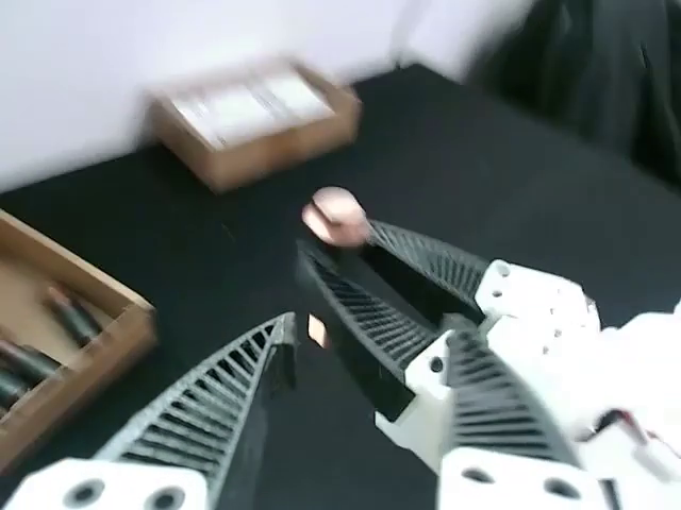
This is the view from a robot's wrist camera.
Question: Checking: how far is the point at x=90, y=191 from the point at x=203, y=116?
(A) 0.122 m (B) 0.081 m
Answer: A

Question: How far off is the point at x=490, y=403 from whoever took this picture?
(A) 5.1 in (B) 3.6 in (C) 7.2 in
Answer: B

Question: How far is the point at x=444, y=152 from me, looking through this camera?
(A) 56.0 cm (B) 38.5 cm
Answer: A

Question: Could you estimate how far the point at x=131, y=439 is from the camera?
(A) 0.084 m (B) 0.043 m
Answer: A

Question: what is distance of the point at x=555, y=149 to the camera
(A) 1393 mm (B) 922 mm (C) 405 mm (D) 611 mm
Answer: D

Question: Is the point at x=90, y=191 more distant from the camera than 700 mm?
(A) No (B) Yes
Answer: A

